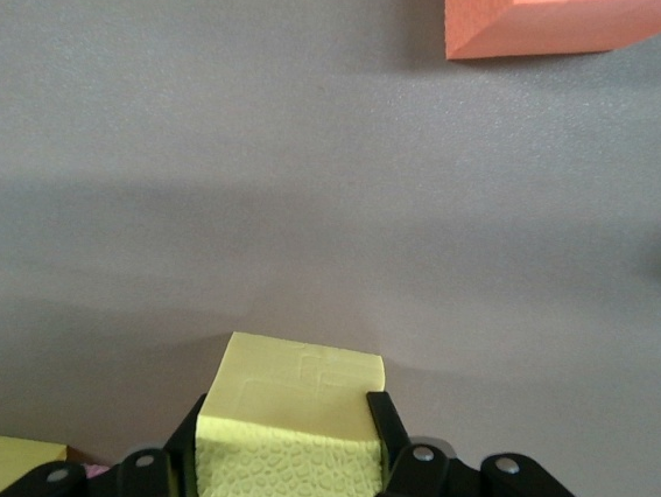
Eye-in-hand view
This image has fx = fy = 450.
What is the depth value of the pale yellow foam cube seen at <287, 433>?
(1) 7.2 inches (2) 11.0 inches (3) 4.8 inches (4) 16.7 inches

3

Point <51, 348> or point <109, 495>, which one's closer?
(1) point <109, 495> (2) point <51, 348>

1

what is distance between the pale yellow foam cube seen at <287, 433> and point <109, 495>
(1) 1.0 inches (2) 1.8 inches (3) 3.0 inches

2

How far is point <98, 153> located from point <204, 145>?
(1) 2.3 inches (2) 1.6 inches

2

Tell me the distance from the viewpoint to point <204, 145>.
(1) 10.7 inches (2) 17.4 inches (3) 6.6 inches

3

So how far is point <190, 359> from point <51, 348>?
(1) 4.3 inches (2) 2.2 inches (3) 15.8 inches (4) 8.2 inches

2

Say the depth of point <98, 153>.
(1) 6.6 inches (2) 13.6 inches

1

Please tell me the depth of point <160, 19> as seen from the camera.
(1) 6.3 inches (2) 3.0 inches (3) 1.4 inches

1

